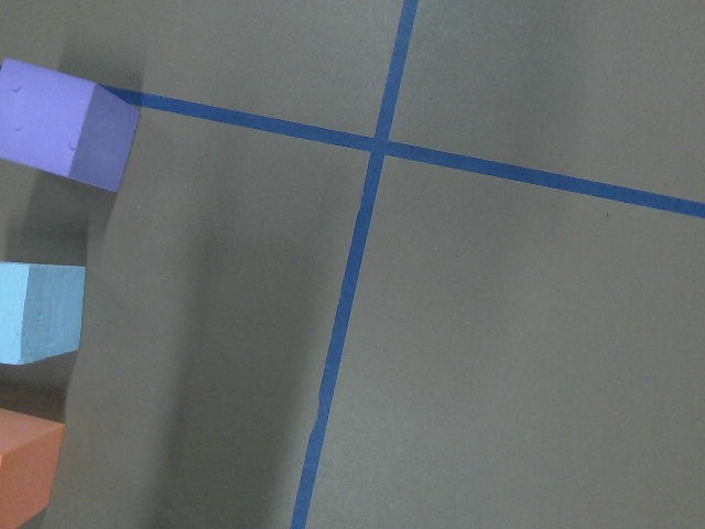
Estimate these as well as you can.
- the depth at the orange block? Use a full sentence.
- The distance from the camera to the orange block is 32.8 cm.
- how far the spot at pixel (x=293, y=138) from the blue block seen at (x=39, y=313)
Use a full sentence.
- The segment joining the spot at pixel (x=293, y=138) and the blue block seen at (x=39, y=313) has a length of 20.2 cm.
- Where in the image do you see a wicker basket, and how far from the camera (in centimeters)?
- I'd need a view that shows the wicker basket, and this one doesn't.
